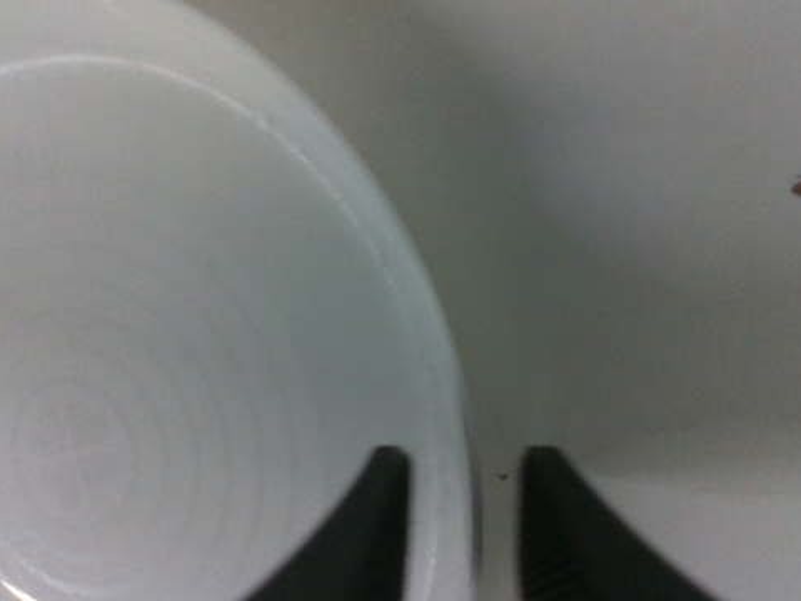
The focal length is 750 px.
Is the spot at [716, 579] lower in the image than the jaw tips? Yes.
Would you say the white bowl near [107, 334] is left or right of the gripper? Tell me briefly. Left, I think.
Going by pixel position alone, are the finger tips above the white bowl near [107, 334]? No.
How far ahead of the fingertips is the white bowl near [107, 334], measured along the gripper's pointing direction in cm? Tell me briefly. 2.8 centimeters forward.
